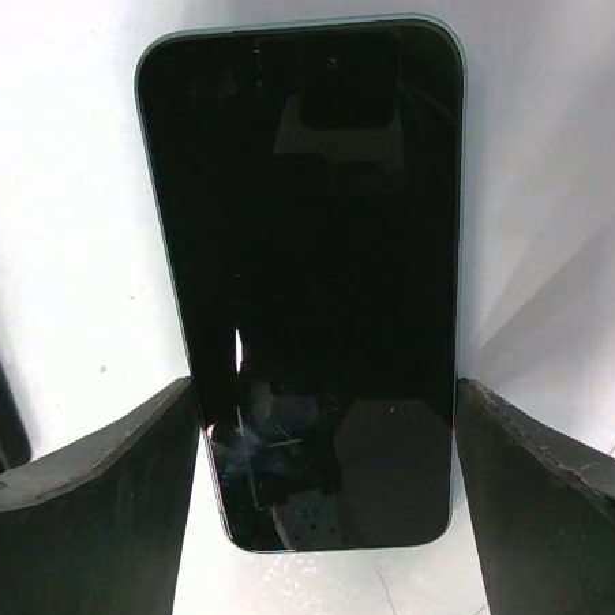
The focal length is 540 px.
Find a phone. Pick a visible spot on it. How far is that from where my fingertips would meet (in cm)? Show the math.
Where the fingertips would meet: at (327, 389), depth ≈ 14.9 cm
Phone: at (314, 259), depth ≈ 14.1 cm
Ahead = object depth − fingertip depth = 14.1 − 14.9 = -0.8 cm
Right of the fingertips ≈ -0.3 cm
Down from the fingertips ≈ -3.5 cm
Distance = √(ahead² + right² + down²) = √((-0.8)² + (-0.3)² + (-3.5)²) = 3.6 cm
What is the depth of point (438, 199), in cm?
13.4
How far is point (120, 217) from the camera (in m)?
0.170
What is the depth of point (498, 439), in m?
0.110
